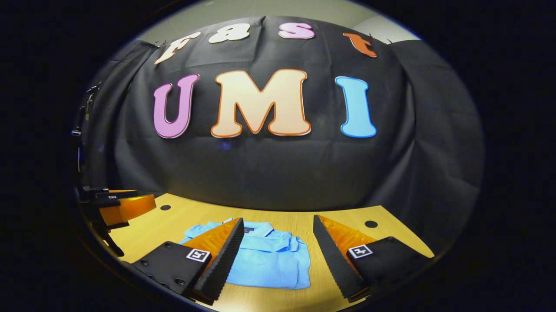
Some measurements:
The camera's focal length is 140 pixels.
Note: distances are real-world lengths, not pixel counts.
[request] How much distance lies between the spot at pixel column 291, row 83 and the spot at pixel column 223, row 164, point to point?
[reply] 432 mm.
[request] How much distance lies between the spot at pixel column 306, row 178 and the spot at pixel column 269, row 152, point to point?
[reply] 172 mm.
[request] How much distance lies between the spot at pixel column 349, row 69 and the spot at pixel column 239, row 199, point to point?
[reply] 838 mm.
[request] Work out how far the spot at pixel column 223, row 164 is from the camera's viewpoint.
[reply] 484 mm.
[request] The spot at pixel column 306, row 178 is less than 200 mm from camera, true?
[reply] No.
